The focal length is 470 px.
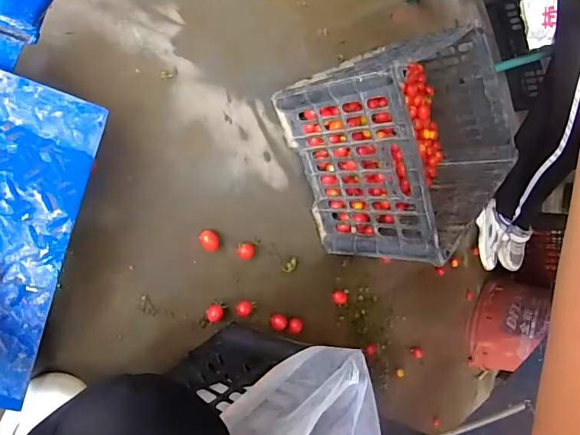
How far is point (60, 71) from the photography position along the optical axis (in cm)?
58.9

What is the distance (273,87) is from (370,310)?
0.535 meters

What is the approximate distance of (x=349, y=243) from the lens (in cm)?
89.6

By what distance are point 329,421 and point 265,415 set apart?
17.0cm

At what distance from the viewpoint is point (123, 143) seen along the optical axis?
0.654 meters

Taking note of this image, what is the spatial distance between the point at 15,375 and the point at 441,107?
3.534ft

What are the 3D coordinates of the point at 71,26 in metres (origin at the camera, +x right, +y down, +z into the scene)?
(-0.298, -0.286, 0.586)

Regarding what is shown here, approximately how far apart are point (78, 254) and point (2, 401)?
242mm

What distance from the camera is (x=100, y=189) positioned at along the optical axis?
24.83 inches

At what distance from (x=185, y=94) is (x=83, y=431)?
55.3 cm

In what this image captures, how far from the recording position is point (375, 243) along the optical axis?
33.29 inches

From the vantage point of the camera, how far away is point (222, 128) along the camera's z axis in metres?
0.777

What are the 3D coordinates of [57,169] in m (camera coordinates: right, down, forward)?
(-0.265, -0.058, 0.489)

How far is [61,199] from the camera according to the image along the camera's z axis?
0.495m

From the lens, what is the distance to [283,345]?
2.275ft

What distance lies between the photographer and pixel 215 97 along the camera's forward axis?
2.524 ft

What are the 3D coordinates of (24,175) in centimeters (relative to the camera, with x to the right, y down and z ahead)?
(-29.2, -5.0, 46.1)
